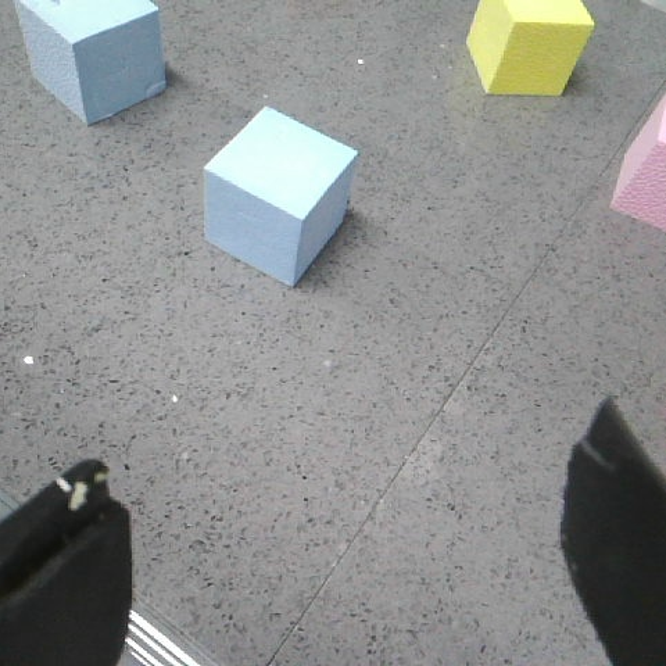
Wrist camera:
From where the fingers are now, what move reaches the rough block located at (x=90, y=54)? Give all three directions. 0.143 m to the left, 0.073 m up and 0.329 m forward, gripper frame.
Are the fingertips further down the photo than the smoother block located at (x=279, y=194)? Yes.
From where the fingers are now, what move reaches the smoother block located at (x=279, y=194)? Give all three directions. 0.029 m to the left, 0.008 m up and 0.245 m forward, gripper frame.
